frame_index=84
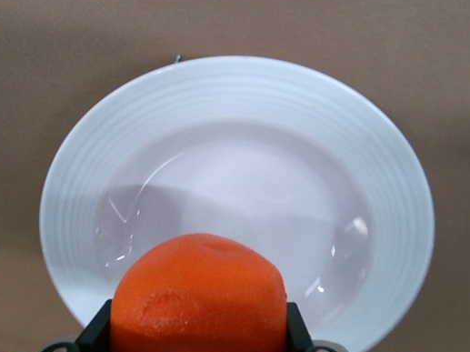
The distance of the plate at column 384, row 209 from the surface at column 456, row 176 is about 6 centimetres.
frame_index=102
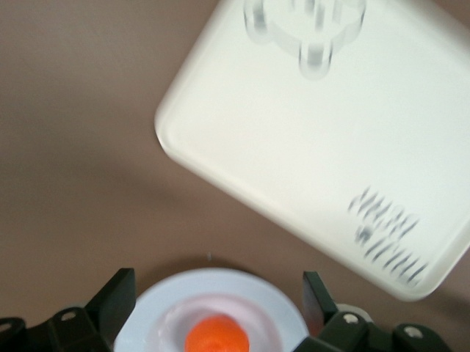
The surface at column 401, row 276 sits 33 centimetres from the camera.
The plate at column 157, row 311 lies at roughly 31 centimetres from the camera.
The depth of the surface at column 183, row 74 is 29 centimetres.
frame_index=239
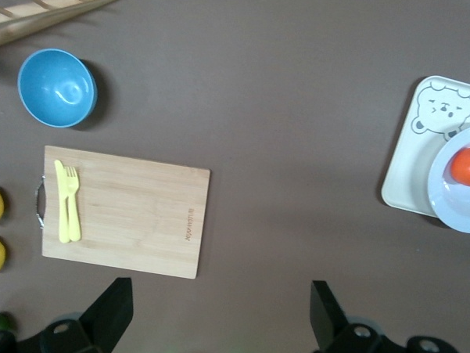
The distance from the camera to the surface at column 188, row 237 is 63 centimetres.
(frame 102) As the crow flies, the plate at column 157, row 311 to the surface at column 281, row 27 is 33 centimetres.
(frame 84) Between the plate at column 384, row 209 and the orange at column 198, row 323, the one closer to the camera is the orange.
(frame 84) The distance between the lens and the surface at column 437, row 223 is 22 centimetres.
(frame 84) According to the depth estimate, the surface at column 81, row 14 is 18 centimetres from the camera.
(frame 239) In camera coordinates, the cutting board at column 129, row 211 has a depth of 62 centimetres.
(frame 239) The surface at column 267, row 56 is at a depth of 58 centimetres.
